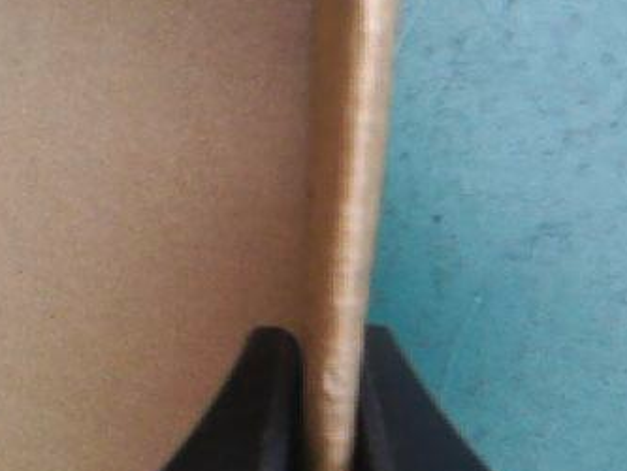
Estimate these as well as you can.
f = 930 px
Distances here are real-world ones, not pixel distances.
[request] What is the distance between the spot at (264, 55) and the spot at (626, 411), measured point to point?
[reply] The Euclidean distance from the spot at (264, 55) to the spot at (626, 411) measures 9.7 centimetres.
[request] What is the distance between the spot at (189, 421) and the spot at (142, 178), measured point to point?
[reply] The Euclidean distance from the spot at (189, 421) to the spot at (142, 178) measures 4.7 centimetres.
[request] What is the distance between the spot at (113, 402) and the spot at (432, 70), measured point to point?
[reply] The Euclidean distance from the spot at (113, 402) to the spot at (432, 70) measures 8.6 centimetres.
[request] Quick one: depth of the spot at (264, 55)?
[reply] The camera sees the spot at (264, 55) at a depth of 16.5 centimetres.
[request] From this vantage point, how far off is the spot at (626, 411)?
[reply] From where the picture was taken, the spot at (626, 411) is about 18.4 centimetres away.
